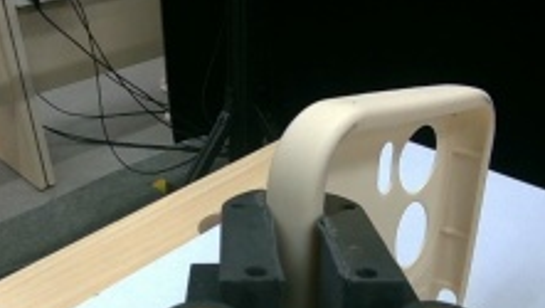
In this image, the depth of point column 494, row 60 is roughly 109.5 centimeters.
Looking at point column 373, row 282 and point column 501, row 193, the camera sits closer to point column 373, row 282.
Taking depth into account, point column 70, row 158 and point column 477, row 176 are 192.7 centimeters apart.
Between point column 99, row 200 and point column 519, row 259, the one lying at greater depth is point column 99, row 200.
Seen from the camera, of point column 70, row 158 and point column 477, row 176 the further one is point column 70, row 158.
